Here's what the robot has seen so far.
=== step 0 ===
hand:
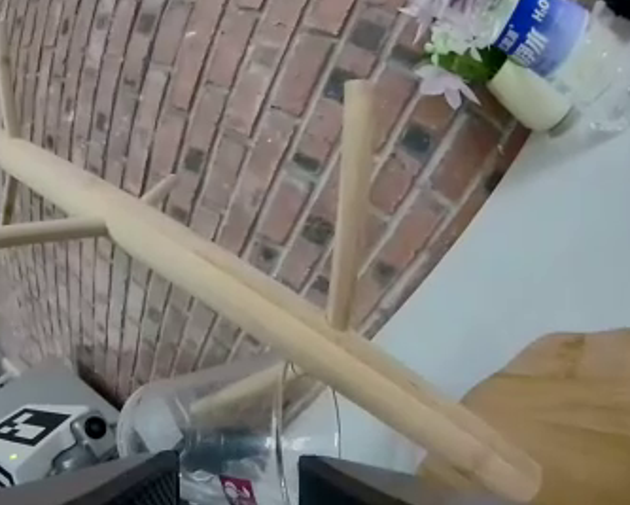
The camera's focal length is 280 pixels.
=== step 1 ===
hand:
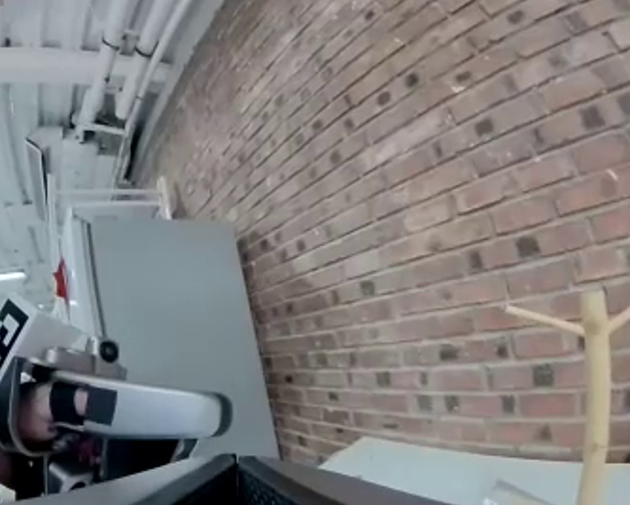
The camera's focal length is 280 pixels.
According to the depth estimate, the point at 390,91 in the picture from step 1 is 68.4 cm from the camera.
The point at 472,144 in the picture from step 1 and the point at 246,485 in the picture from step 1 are 67.2 cm apart.
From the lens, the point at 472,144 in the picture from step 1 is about 57.3 cm away.
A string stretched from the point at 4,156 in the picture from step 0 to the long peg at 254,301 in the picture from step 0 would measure 15.1 cm.
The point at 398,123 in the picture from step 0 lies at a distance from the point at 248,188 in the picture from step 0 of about 23.1 cm.
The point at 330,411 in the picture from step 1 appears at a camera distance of 79.6 cm.
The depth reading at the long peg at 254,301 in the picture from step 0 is 8.7 cm.
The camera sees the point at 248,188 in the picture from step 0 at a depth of 44.5 cm.
